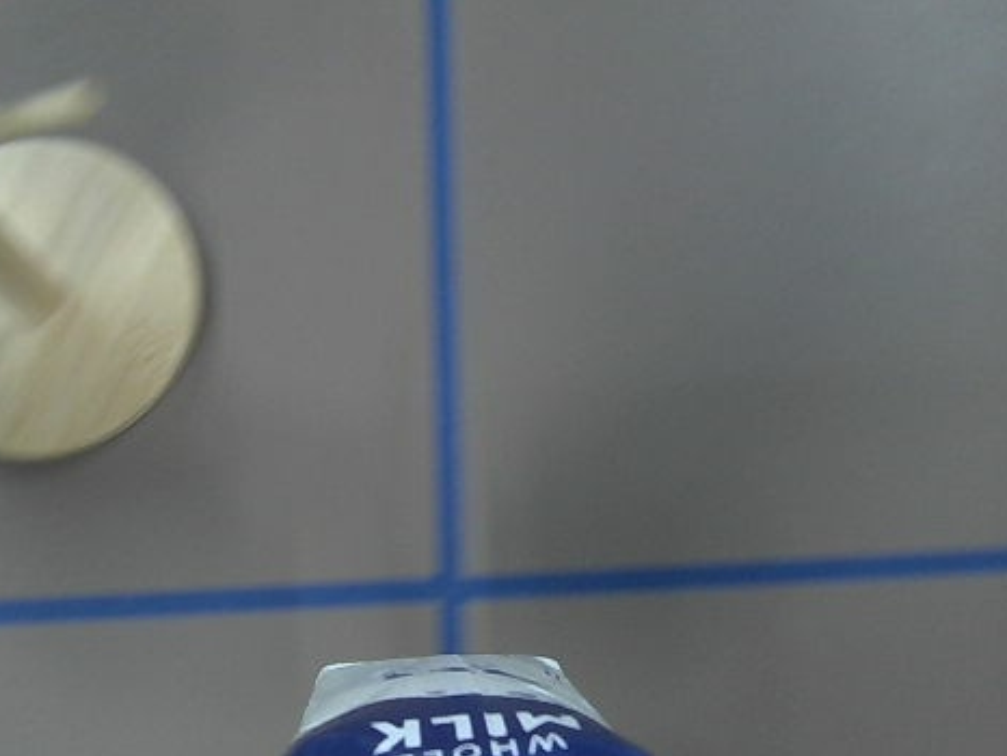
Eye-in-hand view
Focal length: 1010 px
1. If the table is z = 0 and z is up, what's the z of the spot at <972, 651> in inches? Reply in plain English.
It's 0.0 in up.
